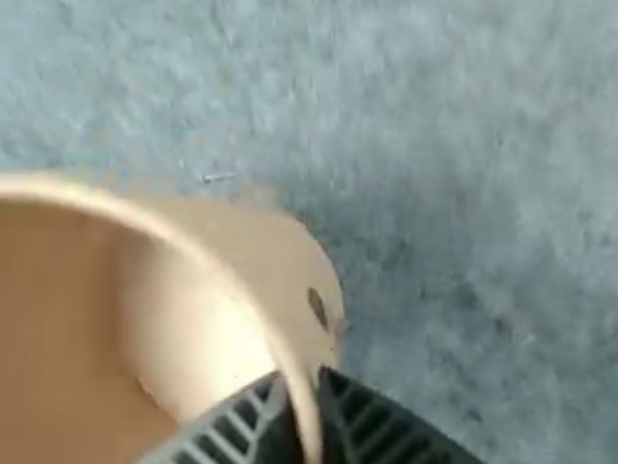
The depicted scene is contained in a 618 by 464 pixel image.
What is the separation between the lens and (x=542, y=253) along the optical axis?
0.223 meters

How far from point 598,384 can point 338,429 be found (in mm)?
121

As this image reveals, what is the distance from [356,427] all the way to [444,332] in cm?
10.5

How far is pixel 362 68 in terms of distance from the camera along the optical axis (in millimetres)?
237

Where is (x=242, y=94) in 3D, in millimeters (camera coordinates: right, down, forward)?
(-18, -37, 236)

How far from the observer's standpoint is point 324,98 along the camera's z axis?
23.5 cm

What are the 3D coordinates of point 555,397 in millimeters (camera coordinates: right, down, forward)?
(64, 43, 214)

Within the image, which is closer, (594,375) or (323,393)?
(323,393)

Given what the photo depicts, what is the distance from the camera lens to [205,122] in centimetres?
23.5

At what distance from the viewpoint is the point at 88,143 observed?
235 mm

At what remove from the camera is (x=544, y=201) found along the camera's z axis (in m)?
0.226

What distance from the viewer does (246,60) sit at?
23.8cm

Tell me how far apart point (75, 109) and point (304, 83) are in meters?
0.061

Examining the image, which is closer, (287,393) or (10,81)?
(287,393)

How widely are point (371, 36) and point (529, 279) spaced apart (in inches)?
3.16

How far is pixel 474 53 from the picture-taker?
23.6cm

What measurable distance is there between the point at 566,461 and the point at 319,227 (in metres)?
0.089

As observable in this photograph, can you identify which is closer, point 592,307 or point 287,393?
point 287,393

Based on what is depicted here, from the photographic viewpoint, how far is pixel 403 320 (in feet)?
0.723

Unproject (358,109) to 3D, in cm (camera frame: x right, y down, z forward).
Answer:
(1.4, -3.4, 23.4)

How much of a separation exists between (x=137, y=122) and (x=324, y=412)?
0.134 metres
